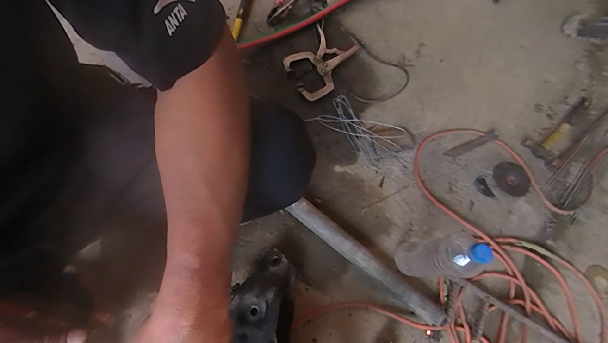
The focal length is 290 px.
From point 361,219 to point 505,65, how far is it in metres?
0.686

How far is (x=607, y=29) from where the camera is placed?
98.4 cm

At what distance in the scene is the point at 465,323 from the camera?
0.655 m

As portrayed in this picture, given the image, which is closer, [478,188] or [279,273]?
[279,273]

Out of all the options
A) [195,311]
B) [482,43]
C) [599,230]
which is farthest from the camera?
[482,43]

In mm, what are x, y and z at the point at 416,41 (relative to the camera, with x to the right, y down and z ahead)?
(346, -402, 900)

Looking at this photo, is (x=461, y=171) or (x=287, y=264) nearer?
(x=287, y=264)

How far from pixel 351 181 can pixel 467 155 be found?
13.42 inches

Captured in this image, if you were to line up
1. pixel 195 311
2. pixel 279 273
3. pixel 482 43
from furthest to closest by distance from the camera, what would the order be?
pixel 482 43
pixel 279 273
pixel 195 311

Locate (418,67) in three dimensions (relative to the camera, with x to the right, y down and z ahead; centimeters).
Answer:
(33.7, -30.7, 86.2)

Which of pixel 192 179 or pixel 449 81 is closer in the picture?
pixel 192 179

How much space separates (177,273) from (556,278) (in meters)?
0.875

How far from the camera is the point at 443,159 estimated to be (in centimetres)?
79.9

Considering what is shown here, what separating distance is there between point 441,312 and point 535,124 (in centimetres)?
62.3

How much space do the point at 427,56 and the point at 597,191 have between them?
22.96 inches

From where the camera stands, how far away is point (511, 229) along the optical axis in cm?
74.9

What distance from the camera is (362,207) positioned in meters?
0.734

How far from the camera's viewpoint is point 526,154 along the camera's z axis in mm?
814

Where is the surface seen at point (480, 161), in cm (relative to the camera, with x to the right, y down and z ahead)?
(48.7, -2.9, 80.4)

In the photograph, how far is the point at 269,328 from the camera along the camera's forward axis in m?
0.528

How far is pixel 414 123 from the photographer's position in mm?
812

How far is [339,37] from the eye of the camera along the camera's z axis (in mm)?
880

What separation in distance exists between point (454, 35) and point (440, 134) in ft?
1.191
